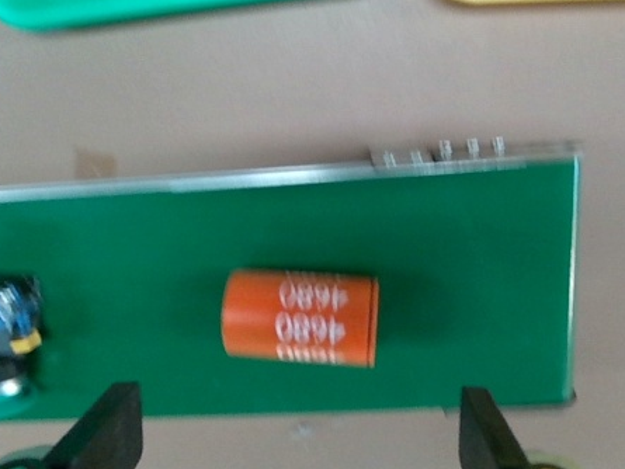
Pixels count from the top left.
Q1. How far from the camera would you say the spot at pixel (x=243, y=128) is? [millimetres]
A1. 362 mm

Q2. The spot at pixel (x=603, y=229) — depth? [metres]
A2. 0.356 m

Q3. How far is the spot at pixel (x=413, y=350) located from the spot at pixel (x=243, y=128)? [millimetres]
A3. 179 mm

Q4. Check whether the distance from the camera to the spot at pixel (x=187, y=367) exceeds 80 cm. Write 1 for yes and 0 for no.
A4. 0

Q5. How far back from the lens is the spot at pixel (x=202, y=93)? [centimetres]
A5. 35.7 cm

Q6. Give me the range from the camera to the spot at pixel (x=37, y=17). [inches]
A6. 13.0 in

